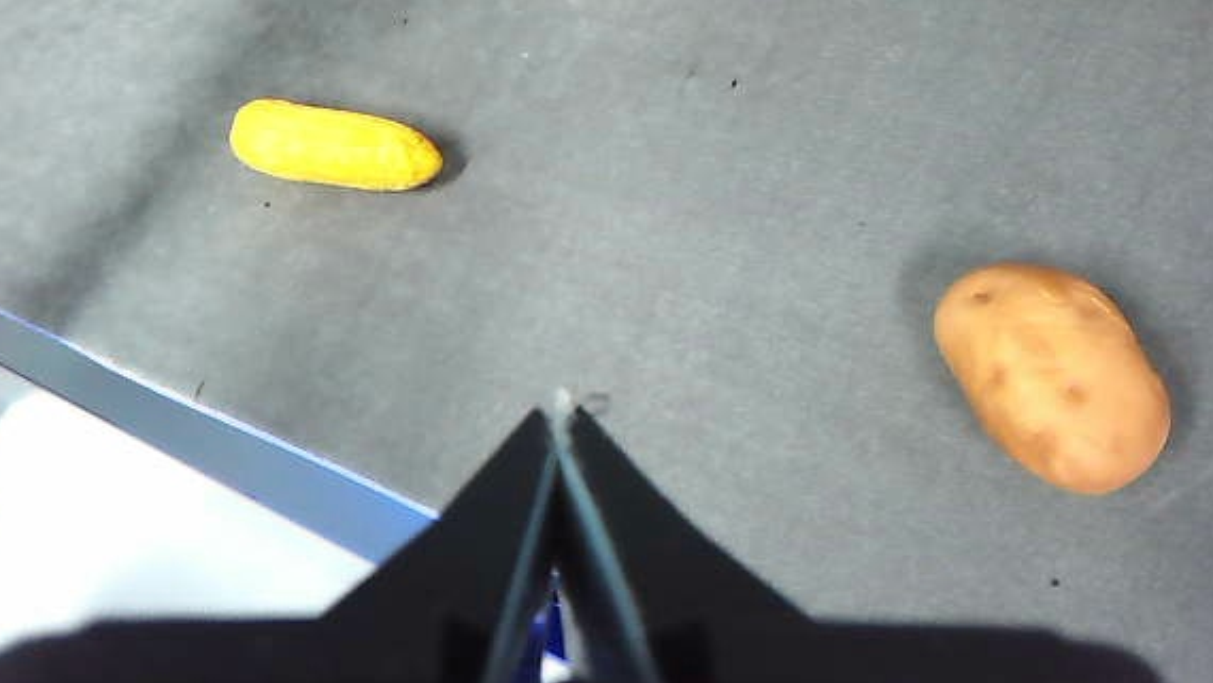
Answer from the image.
(1) Can you estimate how long the potato at x=1054, y=379 is?
Solution: around 9.0 cm
(2) To grasp the potato at x=1054, y=379, what opening width is needed?
Solution: around 6.2 cm
